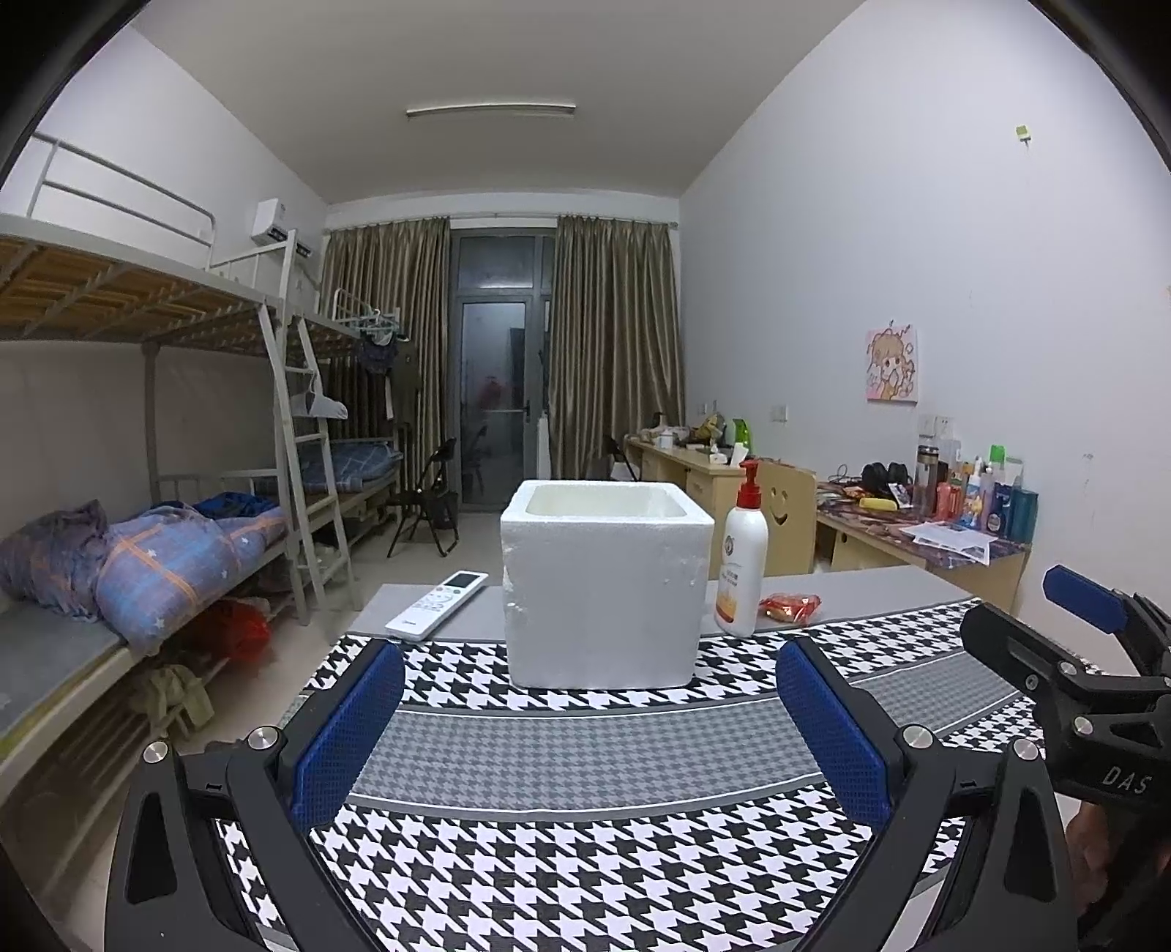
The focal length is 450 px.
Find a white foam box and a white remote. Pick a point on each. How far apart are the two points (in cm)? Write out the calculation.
White foam box: at (604, 563), depth ≈ 36.0 cm
White remote: at (440, 603), depth ≈ 51.8 cm
Offset across the image ≈ 20.3 cm
Depth offset = 51.8 − 36.0 = 15.8 cm
Distance = √(offset across the image² + depth offset²) = √(20.3² + 15.8²) = 25.7 cm
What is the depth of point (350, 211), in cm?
319.3
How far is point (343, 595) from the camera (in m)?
2.20
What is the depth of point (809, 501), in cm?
117.5
